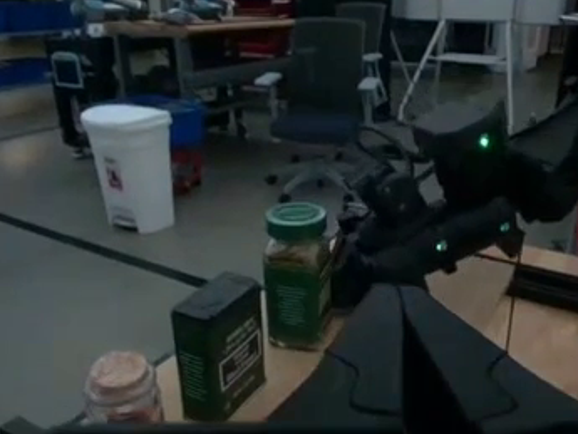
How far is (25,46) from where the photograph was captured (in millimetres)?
5701

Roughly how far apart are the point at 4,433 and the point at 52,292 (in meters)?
2.260

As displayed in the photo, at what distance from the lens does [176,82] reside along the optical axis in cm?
377.9

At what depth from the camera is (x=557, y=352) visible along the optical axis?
2.064 feet

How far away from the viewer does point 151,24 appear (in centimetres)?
361.0

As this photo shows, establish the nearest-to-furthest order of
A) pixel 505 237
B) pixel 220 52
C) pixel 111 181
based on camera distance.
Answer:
pixel 505 237
pixel 111 181
pixel 220 52

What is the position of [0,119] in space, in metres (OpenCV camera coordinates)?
(-2.661, -0.906, 5.365)

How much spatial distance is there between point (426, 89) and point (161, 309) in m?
4.185

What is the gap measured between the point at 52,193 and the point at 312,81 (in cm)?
176.7

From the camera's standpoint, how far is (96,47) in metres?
3.690

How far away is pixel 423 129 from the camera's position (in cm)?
43.6

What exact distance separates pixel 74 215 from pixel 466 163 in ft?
10.182

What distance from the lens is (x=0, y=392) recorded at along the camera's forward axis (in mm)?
1815

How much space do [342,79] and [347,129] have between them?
0.400m

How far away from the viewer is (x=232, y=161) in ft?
13.412

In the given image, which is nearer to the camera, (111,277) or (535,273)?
(535,273)

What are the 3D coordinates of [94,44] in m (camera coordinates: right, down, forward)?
(-1.252, -1.125, 3.687)

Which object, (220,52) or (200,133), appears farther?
(220,52)

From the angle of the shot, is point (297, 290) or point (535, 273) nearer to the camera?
point (297, 290)

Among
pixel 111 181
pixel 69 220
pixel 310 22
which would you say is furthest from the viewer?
pixel 310 22

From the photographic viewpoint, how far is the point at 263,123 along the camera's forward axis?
511.2 cm

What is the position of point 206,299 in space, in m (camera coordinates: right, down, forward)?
(-0.049, 0.051, 0.342)

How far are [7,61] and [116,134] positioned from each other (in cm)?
355.1
